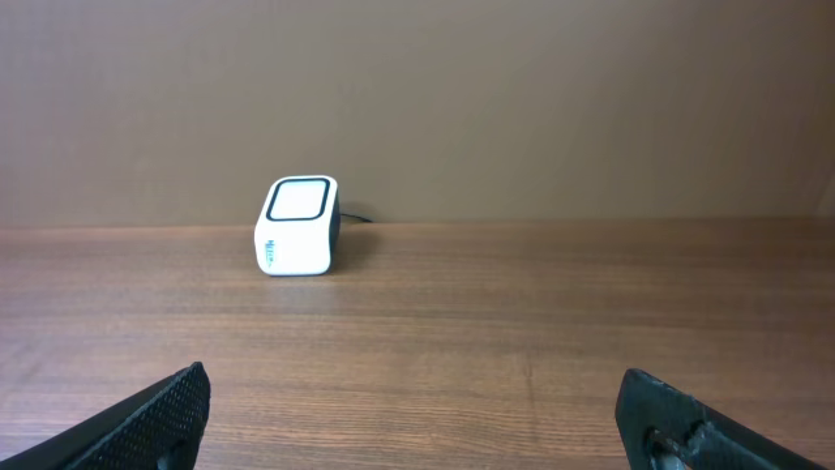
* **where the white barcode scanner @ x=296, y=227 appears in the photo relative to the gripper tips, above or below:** above
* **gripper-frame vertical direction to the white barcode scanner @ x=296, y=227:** down
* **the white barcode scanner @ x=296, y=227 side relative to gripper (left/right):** left
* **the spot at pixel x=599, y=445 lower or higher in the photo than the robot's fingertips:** lower
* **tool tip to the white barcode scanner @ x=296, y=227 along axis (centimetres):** 38
